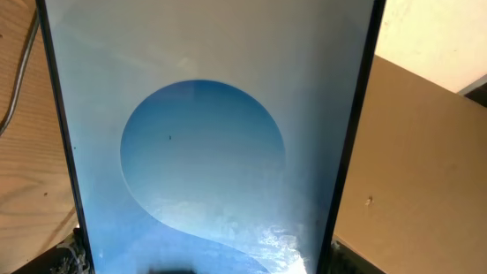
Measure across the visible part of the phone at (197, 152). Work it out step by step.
Physical span ≈ 7.4 cm
Edge pixels: (65, 152), (350, 152)
Span in pixels = 350 − 65 = 285 px
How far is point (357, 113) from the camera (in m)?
0.07
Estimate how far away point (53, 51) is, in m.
0.07
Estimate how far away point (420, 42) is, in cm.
55.5
